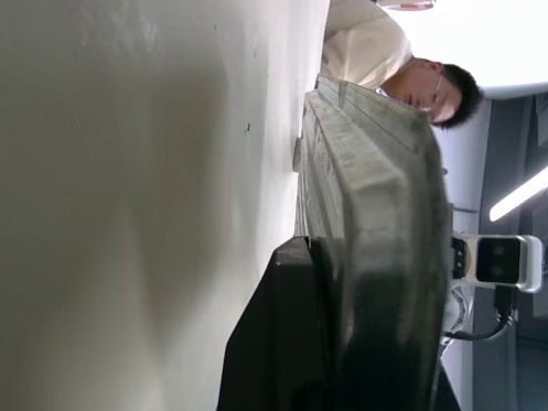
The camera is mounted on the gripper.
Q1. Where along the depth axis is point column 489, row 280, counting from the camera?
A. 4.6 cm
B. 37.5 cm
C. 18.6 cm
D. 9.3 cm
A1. B

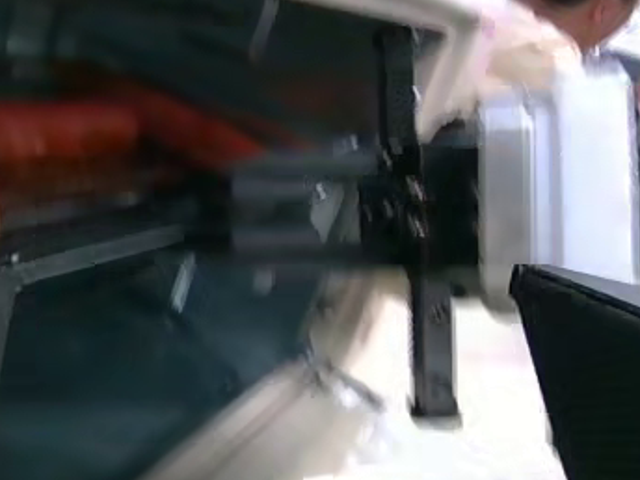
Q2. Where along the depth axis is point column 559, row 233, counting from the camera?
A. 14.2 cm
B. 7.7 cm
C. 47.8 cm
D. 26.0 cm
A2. A

